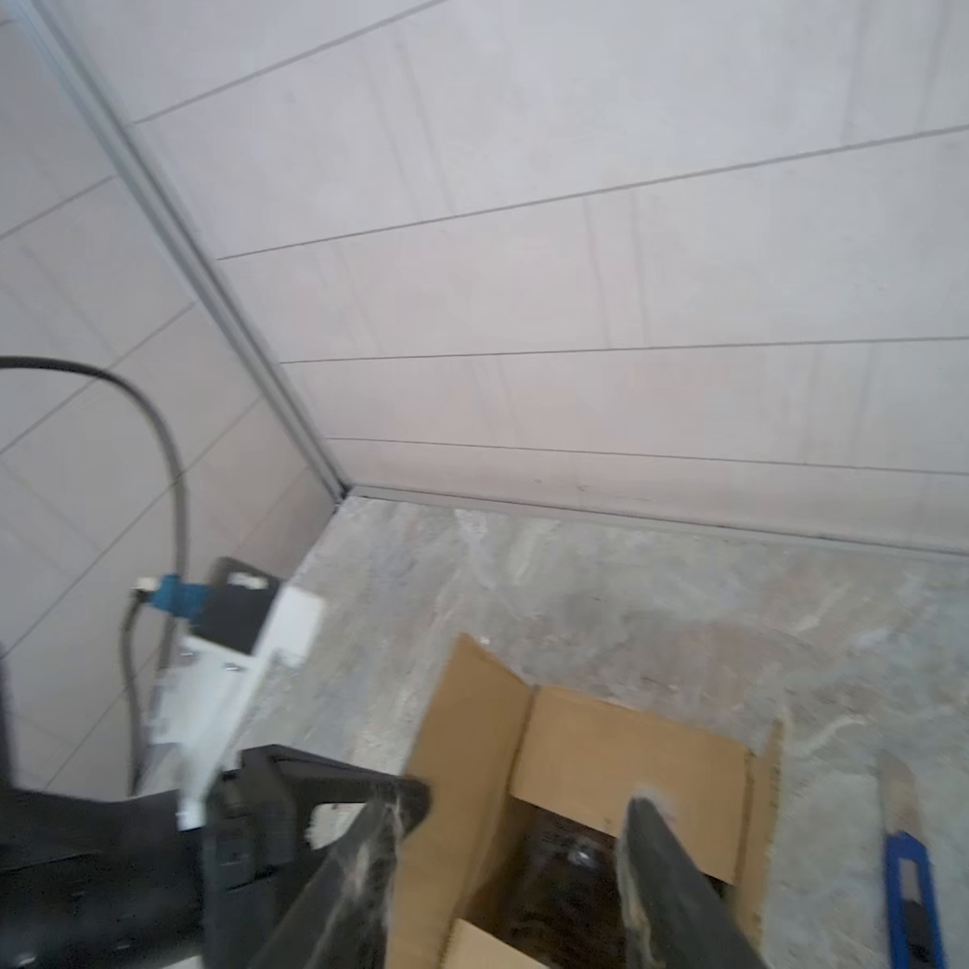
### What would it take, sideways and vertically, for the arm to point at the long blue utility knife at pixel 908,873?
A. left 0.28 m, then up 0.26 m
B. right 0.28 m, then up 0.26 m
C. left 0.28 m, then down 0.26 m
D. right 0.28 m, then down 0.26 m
D

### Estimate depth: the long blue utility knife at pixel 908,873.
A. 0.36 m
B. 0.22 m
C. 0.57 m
A

